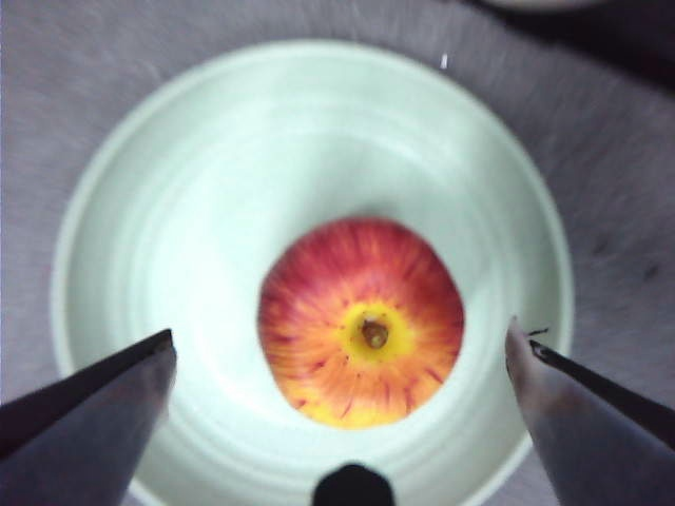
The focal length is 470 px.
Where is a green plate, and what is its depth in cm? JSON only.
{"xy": [211, 190], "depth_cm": 20.9}
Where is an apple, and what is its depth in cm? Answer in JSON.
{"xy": [363, 322], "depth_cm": 14.5}
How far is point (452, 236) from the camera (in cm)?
21.3
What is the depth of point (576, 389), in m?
0.102
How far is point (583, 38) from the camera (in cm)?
20.5
